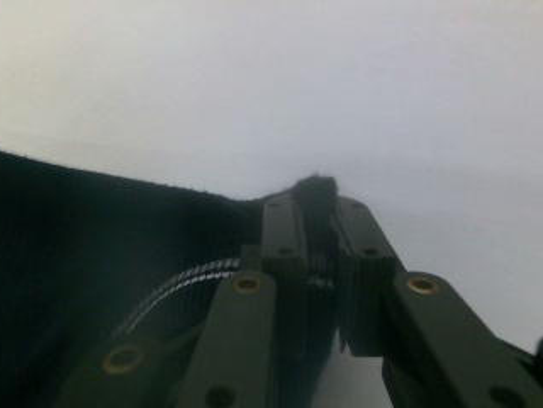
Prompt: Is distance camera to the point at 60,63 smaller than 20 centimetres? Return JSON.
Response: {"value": false}

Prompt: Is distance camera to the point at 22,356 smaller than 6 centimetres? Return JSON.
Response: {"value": false}

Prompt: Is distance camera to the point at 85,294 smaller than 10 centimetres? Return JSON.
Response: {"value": false}

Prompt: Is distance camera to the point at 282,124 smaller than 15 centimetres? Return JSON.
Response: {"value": false}

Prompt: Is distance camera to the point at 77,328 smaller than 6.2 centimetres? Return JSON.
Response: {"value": false}

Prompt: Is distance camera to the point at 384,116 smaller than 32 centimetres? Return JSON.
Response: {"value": true}

